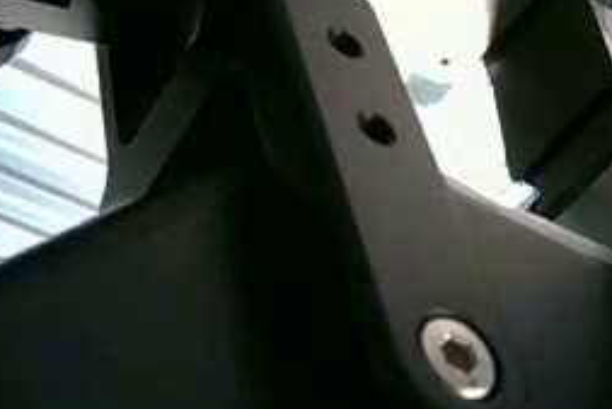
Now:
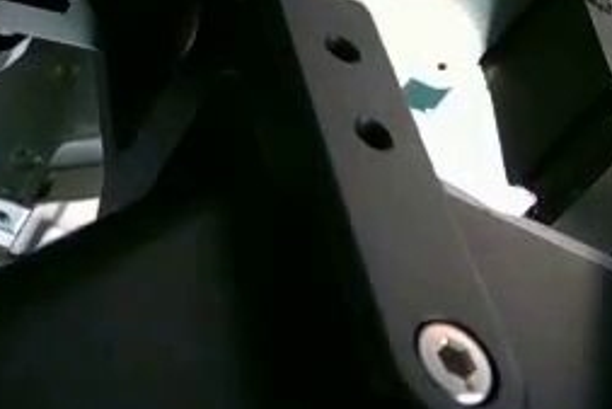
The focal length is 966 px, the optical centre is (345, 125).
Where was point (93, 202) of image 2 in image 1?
out of view
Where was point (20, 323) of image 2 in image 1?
on the gripper
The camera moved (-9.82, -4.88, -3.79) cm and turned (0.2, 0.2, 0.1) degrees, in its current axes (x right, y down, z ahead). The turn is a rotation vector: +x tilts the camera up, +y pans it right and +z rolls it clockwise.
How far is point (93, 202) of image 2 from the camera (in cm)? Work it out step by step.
Same point in image 1: out of view, so can't triangulate
Estimated depth ~ 26.5 cm
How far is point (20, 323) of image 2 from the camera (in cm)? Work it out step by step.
Same point in image 1: it moves with the camera, so can't triangulate
Estimated depth ~ 6.4 cm
